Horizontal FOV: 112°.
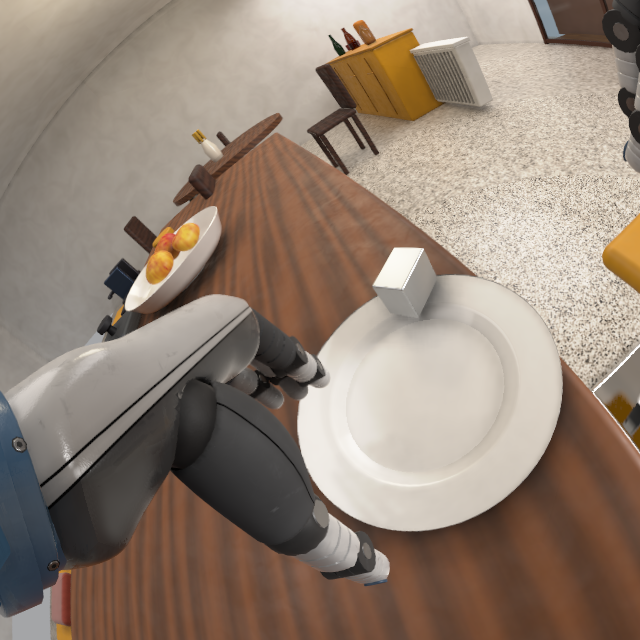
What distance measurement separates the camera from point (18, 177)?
328.4 cm

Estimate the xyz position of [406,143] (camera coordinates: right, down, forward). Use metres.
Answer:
(0.765, -1.562, 2.549)

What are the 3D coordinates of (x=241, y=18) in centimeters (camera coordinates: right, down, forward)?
(-107.0, -410.8, 304.2)

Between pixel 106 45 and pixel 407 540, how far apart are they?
5.207 m

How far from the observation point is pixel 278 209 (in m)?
0.848

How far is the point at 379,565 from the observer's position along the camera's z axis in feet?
0.475

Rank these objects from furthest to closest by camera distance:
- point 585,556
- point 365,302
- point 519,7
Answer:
point 519,7, point 365,302, point 585,556

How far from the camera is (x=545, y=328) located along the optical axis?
25.4 centimetres

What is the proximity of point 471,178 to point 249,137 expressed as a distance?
1.753m

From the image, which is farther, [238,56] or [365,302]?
[238,56]

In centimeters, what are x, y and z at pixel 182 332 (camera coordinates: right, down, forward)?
(-4.8, 0.4, 10.9)

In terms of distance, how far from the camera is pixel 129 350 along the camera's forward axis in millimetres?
85

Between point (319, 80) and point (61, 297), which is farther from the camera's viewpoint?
point (61, 297)

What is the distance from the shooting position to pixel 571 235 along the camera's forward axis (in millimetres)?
1136

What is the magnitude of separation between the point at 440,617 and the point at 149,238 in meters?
3.515

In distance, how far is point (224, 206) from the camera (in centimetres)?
123.8

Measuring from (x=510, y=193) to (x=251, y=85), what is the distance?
3.955 m

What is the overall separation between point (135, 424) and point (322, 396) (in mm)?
302

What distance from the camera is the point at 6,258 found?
391.1cm

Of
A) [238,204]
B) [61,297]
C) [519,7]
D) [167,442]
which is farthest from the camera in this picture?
[61,297]

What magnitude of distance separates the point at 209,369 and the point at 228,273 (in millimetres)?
698

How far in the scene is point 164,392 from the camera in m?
0.086

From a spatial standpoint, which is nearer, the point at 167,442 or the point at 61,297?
the point at 167,442
